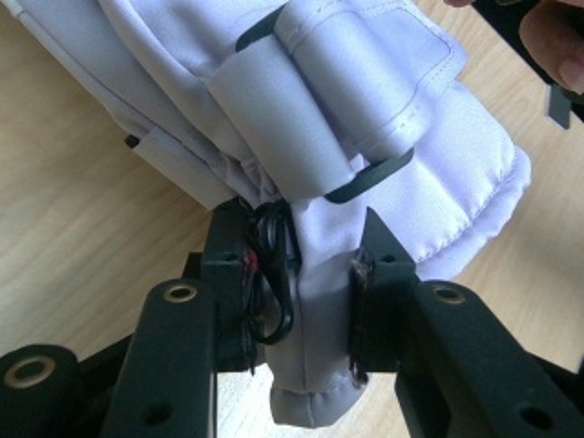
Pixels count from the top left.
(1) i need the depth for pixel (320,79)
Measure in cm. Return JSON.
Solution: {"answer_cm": 7.2}
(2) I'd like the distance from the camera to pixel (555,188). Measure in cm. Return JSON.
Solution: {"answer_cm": 29.9}
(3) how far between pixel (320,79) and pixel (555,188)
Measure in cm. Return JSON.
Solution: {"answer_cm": 29.0}
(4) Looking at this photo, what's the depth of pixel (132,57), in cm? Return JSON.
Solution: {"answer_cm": 9.2}
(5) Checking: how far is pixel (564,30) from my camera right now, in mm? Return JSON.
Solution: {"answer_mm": 155}
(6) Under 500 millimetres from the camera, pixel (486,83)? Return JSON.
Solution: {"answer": true}
